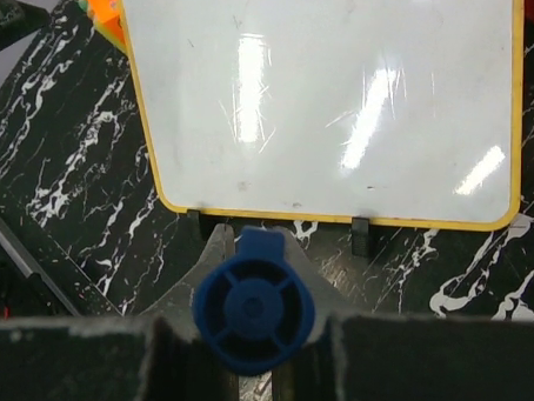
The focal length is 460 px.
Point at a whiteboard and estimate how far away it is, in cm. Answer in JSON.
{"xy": [326, 64], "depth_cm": 32.0}
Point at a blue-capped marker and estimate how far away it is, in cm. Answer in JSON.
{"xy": [272, 307], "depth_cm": 7.3}
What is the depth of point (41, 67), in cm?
64.7
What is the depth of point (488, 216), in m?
0.302
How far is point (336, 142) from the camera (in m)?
0.335
